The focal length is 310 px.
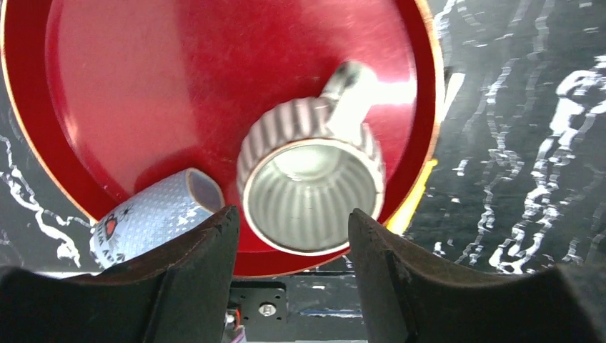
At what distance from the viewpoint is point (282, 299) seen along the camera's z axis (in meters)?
0.361

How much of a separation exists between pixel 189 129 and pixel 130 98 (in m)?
0.049

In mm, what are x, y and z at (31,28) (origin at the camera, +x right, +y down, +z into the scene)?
(-180, -98, 206)

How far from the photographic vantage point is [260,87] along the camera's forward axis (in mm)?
231

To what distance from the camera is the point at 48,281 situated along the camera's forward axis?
40 millimetres

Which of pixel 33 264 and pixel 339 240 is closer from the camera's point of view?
pixel 339 240

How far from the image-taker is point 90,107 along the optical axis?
9.49 inches

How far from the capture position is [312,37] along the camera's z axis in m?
0.212

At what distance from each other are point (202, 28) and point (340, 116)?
116 mm

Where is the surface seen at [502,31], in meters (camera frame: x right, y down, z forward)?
(0.142, -0.099, 0.212)

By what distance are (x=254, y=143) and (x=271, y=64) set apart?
0.069 meters

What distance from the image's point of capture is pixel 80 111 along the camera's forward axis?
24.3cm

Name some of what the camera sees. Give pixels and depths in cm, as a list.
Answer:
- small pale grey cup [146,223]: 22.6 cm
- ribbed grey-white cup [311,187]: 23.2 cm

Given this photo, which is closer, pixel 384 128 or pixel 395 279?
pixel 395 279

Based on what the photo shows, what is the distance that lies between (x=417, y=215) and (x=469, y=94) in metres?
0.118

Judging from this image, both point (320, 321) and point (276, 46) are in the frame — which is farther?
point (320, 321)

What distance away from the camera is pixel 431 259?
8.4 centimetres

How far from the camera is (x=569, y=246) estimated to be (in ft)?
1.029
